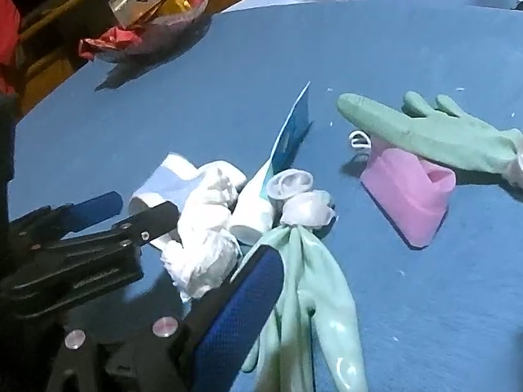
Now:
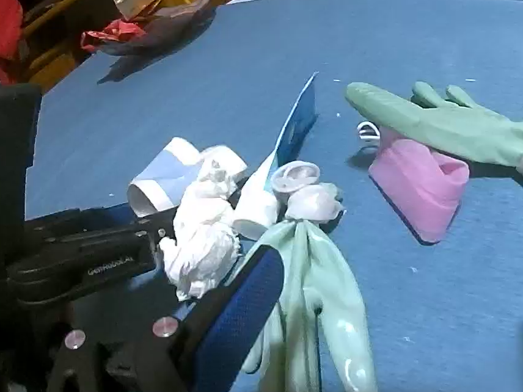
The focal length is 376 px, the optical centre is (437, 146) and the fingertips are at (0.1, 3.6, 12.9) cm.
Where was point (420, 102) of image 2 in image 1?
[409, 112]
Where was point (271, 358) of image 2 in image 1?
[267, 358]
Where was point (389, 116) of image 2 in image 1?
[379, 126]
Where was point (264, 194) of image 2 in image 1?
[260, 201]
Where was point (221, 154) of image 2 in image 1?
[221, 166]
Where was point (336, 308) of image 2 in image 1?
[328, 309]
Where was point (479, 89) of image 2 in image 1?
[468, 98]
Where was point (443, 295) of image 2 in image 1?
[428, 297]
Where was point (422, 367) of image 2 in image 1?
[408, 365]
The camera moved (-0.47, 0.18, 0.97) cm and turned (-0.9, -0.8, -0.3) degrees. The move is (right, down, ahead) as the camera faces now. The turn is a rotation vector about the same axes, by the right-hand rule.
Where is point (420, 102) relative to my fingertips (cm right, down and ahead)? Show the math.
Same point in image 1: (409, 112)
Lens distortion: small
With the camera's turn undone = (409, 112) rotated by (0.9, 0.8, 0.3) degrees = (414, 106)
Disparity in x = 414 - 420 = -6 px, too small to triangulate
Estimated depth ≈ 30.1 cm
Right of the camera = (x - centre x) × depth / focal length = (420 - 437) × 30.1 / 376 = -1.4 cm
Down from the camera = (y - centre y) × depth / focal length = (102 - 146) × 30.1 / 376 = -3.5 cm
Offset = (right, down, depth) - fingertips = (-1.4, -3.5, 30.1) - (0.1, 3.6, 12.9) = (-1.5, -7.1, 17.2) cm
If I closed now, would that point be between the fingertips? no
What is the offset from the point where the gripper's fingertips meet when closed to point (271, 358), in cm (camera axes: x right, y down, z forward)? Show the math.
Same point in image 1: (267, 358)
Lens distortion: too large to triangulate
Estimated depth ≈ 13.3 cm
Right of the camera ≈ -7.3 cm
Down from the camera ≈ 9.3 cm
Offset = (right, down, depth) - fingertips = (-7.3, 9.3, 13.3) - (0.1, 3.6, 12.9) = (-7.4, 5.7, 0.4) cm
If I closed now, would that point be between the fingertips? no
